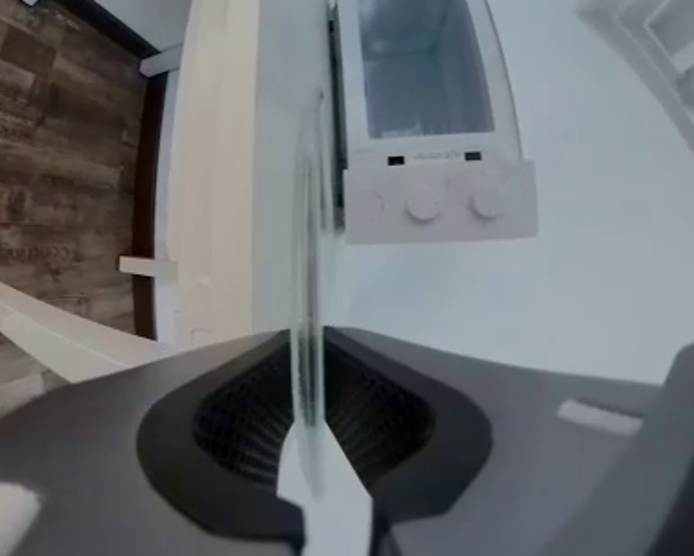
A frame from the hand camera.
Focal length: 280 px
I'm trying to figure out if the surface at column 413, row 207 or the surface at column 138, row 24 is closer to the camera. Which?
the surface at column 413, row 207
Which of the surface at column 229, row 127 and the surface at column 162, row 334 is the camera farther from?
the surface at column 162, row 334
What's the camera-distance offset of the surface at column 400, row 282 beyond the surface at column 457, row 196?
around 38.9 cm
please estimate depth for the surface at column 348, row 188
around 32.3 cm
